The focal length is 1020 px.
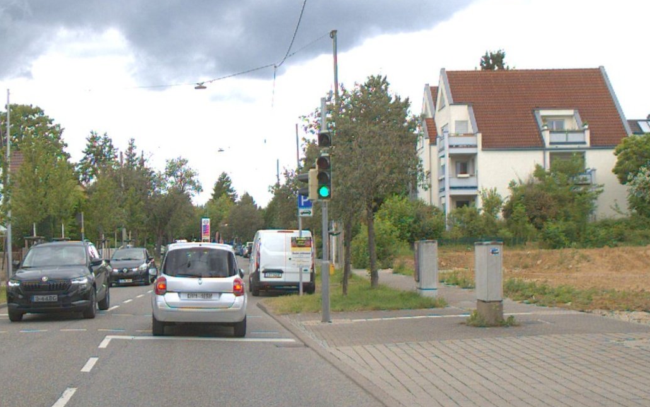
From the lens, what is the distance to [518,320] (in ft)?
62.6

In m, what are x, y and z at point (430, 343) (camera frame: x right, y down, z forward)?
(1.60, 2.03, 15.65)

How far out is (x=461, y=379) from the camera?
1197 cm

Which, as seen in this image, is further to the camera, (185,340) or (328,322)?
(328,322)

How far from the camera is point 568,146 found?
71.9m

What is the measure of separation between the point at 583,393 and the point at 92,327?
11316 mm

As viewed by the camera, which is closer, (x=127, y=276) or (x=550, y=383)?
(x=550, y=383)

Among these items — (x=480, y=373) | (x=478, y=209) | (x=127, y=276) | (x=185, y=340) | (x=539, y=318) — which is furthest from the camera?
(x=478, y=209)

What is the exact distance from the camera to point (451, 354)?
14.2m

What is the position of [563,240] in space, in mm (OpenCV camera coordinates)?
(14154, 2095, 62246)

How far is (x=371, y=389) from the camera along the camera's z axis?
11502 mm

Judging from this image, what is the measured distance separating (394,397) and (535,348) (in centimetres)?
421

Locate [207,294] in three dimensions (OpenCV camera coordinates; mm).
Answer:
(-1948, 1445, 16730)

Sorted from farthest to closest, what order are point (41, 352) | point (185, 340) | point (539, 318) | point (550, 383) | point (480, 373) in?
point (539, 318), point (185, 340), point (41, 352), point (480, 373), point (550, 383)

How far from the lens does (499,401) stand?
34.0 feet

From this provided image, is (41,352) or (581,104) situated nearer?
(41,352)

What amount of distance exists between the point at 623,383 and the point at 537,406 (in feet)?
5.87

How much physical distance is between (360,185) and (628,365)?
45.6 feet

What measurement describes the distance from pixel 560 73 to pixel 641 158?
12775 mm

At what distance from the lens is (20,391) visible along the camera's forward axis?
1078 cm

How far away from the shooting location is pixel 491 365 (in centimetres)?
1305

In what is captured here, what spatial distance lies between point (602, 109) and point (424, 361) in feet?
212

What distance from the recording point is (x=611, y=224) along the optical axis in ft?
211
